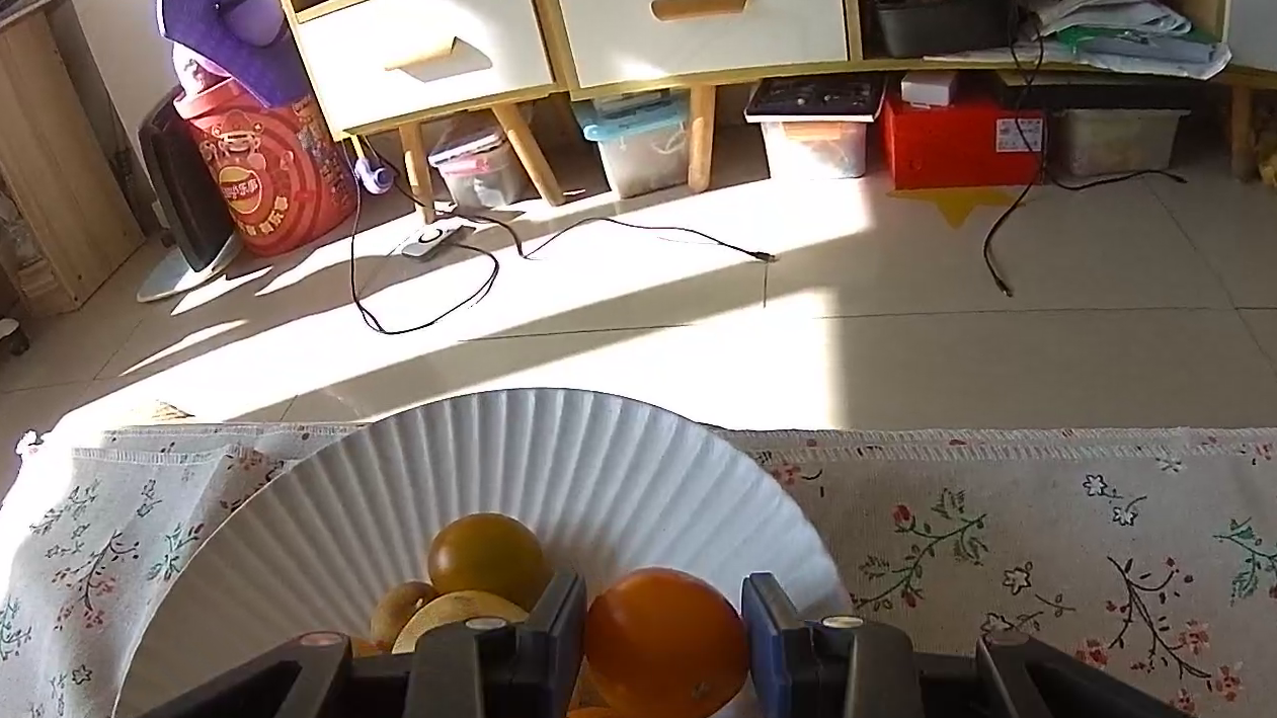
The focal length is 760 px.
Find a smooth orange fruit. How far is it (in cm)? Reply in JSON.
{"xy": [665, 645], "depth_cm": 13.0}
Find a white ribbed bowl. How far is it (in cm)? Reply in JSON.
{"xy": [620, 485], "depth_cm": 20.9}
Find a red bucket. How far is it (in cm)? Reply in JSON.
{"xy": [276, 165], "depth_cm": 110.8}
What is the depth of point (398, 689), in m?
0.09
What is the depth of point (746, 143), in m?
1.08
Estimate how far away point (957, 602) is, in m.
0.20
